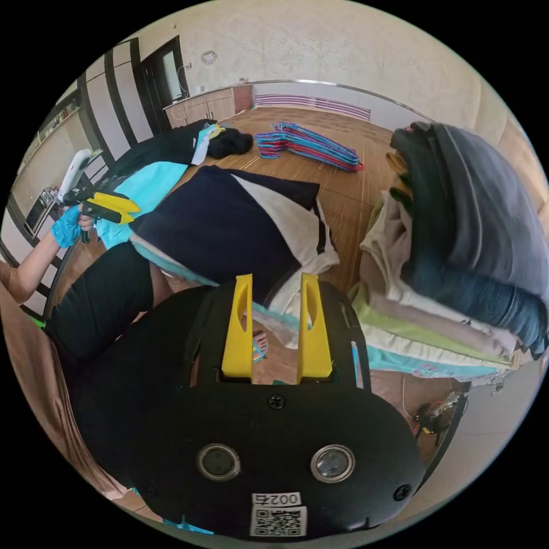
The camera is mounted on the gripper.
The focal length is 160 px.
Of the point at (336,381) and the point at (354,298), the camera is closer to the point at (336,381).
The camera depth at the point at (220,407) is 0.042 m.
The z-distance from the camera to the point at (395,285) is 0.179 m.
The Euclidean distance from the point at (408,338) to the point at (220,407) measures 0.348 m.
